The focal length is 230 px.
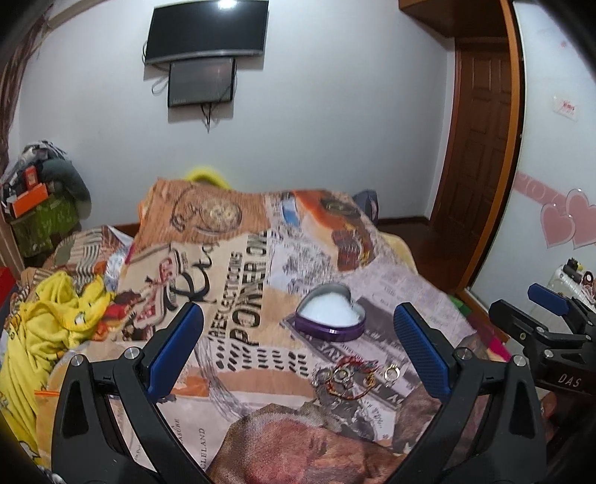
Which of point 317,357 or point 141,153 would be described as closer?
point 317,357

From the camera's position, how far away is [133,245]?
534 millimetres

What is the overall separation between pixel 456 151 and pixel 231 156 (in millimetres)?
1898

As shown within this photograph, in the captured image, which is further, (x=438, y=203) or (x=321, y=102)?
(x=438, y=203)

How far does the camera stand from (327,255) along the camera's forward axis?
0.492 m

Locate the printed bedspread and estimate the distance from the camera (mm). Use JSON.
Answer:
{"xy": [238, 268], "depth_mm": 411}

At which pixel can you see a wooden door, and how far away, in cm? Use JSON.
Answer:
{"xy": [476, 141], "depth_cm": 136.3}

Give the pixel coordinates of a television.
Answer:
(207, 29)

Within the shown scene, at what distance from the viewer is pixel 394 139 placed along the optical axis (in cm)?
161.4

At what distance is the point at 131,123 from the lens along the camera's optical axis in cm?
99.7

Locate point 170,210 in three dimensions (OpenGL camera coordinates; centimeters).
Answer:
(-37.9, 8.7, -59.8)

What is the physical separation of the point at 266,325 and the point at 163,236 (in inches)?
16.20

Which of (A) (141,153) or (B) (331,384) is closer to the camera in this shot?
(B) (331,384)

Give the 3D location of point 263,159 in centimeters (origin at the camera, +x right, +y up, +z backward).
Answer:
(-22.6, 52.1, -141.7)

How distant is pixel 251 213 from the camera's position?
69.2cm

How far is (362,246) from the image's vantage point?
0.579 m

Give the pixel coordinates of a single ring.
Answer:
(391, 373)

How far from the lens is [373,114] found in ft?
4.781

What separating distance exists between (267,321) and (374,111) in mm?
1676

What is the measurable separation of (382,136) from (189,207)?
5.062ft

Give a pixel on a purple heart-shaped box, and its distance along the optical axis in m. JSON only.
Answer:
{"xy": [331, 316], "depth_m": 0.318}

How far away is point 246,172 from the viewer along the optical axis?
142.3 centimetres
